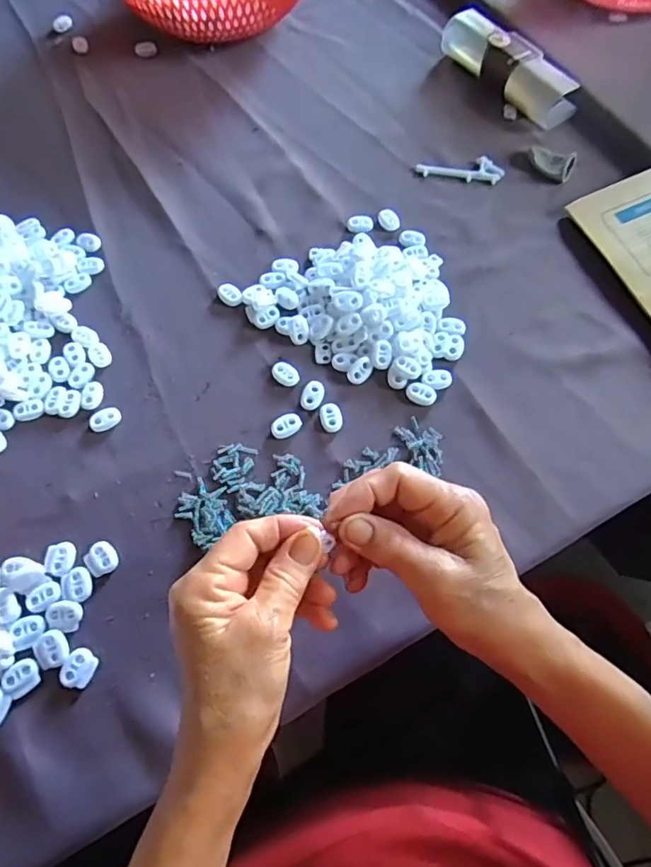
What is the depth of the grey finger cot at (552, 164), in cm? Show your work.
Edge pixels: (527, 155), (576, 164)
Real size ~ 4.5 cm
Apparent size = sqrt((576 - 527)**2 + (164 - 155)**2) = 50 px
Focal length ~ 560 px
Depth = focal length * real size / apparent size = 560 * 4.5 / 50 = 50.4 cm
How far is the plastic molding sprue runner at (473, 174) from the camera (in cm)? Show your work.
Edge pixels: (415, 165), (505, 174)
Real size ~ 8.4 cm
Apparent size = sqrt((505 - 415)**2 + (174 - 165)**2) = 90 px
Depth = focal length * real size / apparent size = 560 * 8.4 / 90 = 52.3 cm
